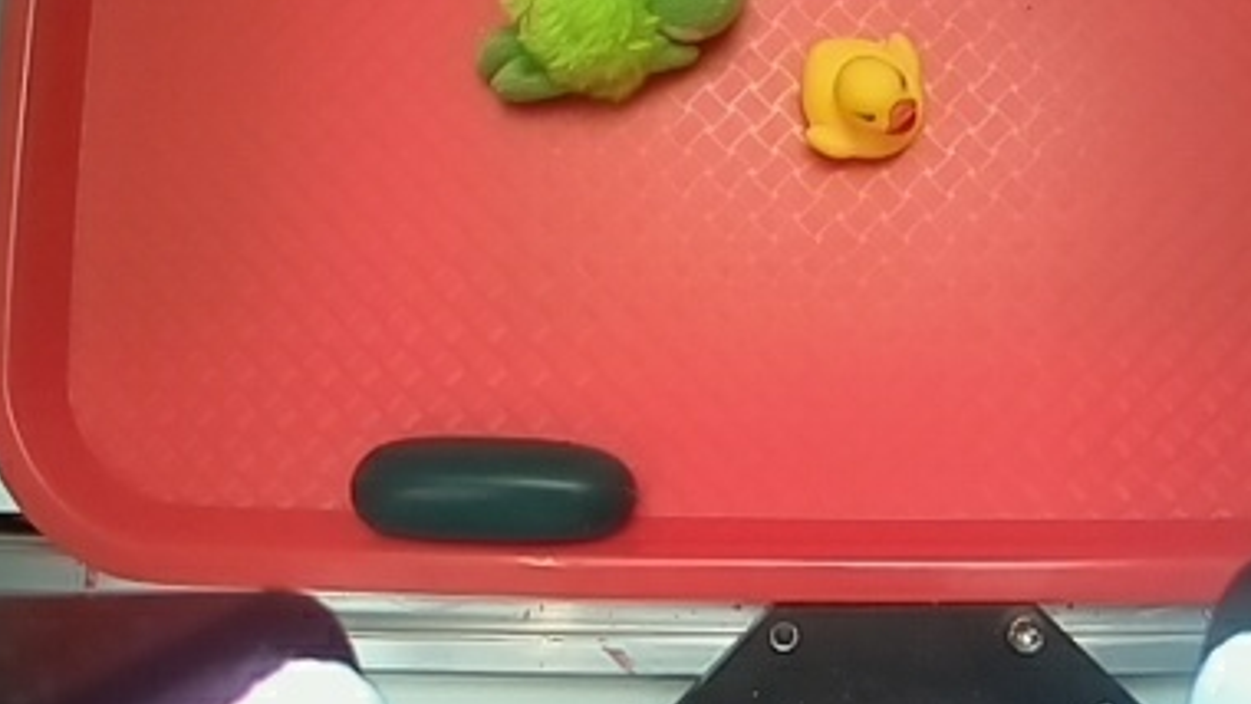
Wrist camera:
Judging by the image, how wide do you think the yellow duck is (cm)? 3.1
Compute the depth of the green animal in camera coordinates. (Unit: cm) 26.5
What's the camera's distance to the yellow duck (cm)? 27.1
